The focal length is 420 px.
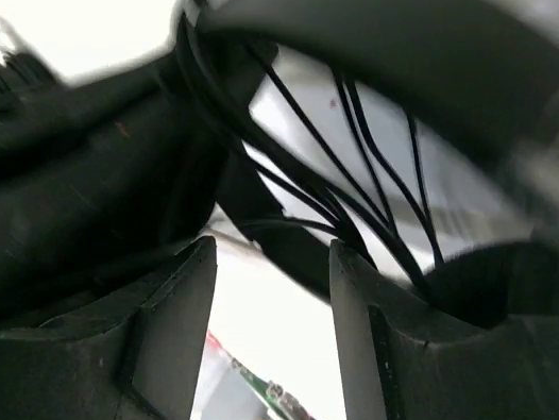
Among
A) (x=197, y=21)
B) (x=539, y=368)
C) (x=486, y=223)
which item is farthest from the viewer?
(x=486, y=223)

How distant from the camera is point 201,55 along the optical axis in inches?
4.06

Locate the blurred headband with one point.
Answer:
[385,35]

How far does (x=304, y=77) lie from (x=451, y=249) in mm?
99

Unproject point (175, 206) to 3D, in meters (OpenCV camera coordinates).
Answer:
(-0.036, -0.001, 0.145)

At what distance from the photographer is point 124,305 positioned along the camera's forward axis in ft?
0.28

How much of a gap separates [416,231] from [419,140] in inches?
2.18

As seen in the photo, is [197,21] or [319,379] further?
[319,379]

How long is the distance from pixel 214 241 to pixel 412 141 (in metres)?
0.08

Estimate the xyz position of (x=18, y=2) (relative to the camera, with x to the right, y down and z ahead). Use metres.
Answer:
(-0.199, -0.158, 0.311)

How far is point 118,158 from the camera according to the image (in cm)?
11.9

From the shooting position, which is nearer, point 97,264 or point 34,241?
point 34,241

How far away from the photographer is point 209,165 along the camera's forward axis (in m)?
0.15

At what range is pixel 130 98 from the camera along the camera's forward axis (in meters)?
0.13

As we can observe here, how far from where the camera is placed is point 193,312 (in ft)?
0.38

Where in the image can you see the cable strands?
(373, 173)

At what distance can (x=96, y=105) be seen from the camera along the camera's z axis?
0.12m

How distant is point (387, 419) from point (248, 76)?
0.356 ft

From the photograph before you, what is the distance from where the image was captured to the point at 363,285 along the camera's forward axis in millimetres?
97
